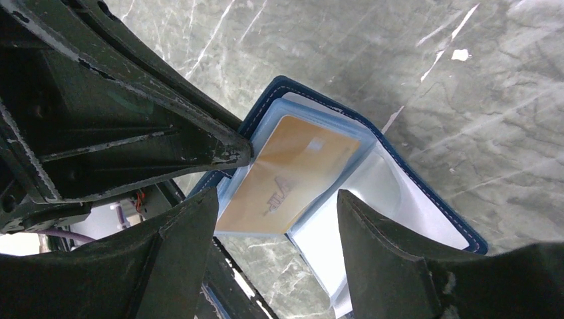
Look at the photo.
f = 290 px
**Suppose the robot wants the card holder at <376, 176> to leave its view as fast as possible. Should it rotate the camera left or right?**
left

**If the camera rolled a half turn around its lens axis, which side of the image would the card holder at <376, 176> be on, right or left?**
left

